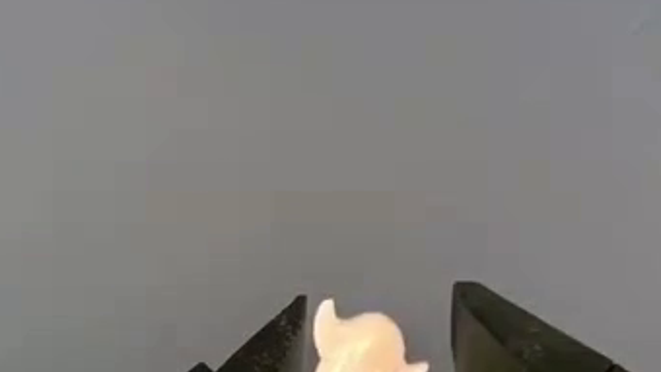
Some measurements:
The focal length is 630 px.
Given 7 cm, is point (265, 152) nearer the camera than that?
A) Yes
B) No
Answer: B) No
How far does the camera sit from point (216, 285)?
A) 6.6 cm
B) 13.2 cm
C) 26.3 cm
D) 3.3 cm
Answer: B) 13.2 cm
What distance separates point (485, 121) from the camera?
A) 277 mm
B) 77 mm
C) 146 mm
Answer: C) 146 mm
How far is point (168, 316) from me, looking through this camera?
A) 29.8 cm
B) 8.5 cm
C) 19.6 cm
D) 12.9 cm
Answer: D) 12.9 cm
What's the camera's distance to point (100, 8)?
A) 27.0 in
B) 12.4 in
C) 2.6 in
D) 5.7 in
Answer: D) 5.7 in
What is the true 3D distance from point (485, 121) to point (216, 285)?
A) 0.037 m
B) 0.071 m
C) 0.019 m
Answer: B) 0.071 m
